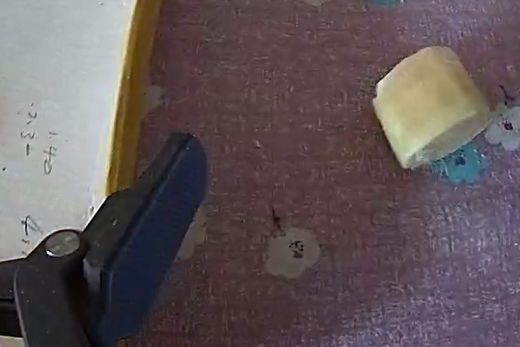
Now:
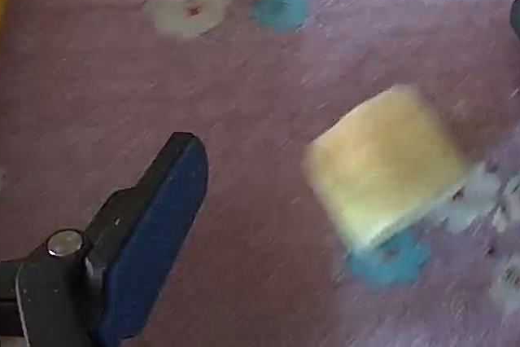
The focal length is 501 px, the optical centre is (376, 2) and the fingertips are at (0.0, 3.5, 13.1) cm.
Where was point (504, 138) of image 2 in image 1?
out of view
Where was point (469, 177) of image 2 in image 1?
[515, 115]
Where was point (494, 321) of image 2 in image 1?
out of view
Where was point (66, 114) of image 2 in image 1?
[219, 51]
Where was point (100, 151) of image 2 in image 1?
[247, 79]
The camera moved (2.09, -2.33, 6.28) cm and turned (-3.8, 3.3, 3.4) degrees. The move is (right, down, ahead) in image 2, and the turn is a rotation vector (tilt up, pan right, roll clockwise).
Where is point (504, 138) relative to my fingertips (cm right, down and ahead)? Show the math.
In image 1: out of view, so can't triangulate
Estimated depth ≈ 16.2 cm
Right of the camera ≈ 4.4 cm
Down from the camera ≈ 4.6 cm
Offset = (right, down, depth) − fingertips = (4.4, 4.6, 16.2) − (0.0, 3.5, 13.1) = (4.4, 1.1, 3.1) cm
Is that point where the fingertips would close? no
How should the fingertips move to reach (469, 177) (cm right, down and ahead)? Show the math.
In image 1: (515, 115)
Lens distortion: large, but it has little effect on this depth
Without the rotation = (515, 115) rotated by (3.8, -3.3, -3.4) degrees = (488, 72)
Parallax in y = 72 − 177 = -105 px
Pixels from centre = 72 − 2 = 70 px
Depth = (focal length × move down − pixels from centre × move ahead) ÷ parallax = (501 × (-2.33) − 70 × 6.28) ÷ (-105) = (-1167.33 − 439.6) ÷ (-105) = -1606.93 ÷ (-105) = 15.3 cm
Right of the camera ≈ 3.0 cm
Down from the camera ≈ 5.7 cm
Offset = (right, down, depth) − fingertips = (3.0, 5.7, 15.3) − (0.0, 3.5, 13.1) = (3.0, 2.2, 2.2) cm
Is that point where the fingertips would close? no
